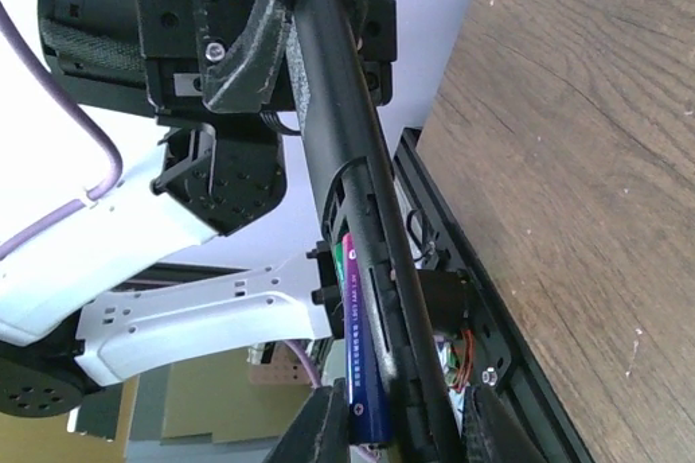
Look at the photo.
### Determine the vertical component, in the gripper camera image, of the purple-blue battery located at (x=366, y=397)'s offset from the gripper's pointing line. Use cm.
up 0.6 centimeters

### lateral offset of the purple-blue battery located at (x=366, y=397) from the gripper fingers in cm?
left 1.1 centimeters

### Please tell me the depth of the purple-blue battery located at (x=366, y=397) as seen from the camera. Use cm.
approx. 9.1 centimeters

